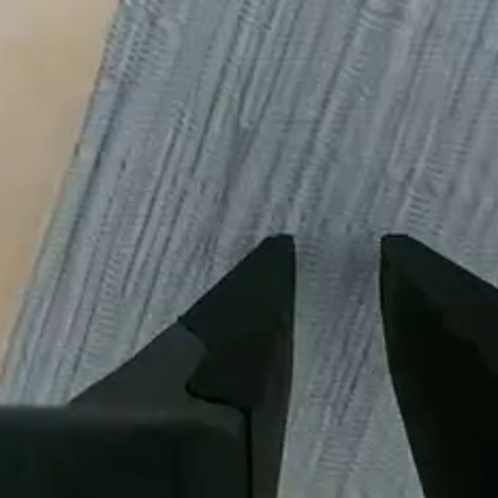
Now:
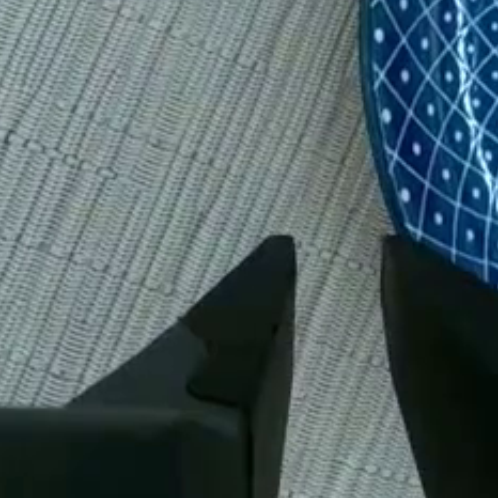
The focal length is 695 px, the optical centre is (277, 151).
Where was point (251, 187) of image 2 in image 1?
out of view
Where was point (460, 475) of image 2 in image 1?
on the gripper
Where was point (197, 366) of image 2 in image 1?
on the gripper
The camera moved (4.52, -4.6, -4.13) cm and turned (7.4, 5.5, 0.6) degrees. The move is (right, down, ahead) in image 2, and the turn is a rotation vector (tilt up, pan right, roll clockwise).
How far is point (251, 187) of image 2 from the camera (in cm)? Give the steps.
In image 1: out of view, so can't triangulate
Depth by eye ≈ 16.6 cm
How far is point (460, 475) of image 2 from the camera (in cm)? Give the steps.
In image 1: it moves with the camera, so can't triangulate
Depth by eye ≈ 7.9 cm
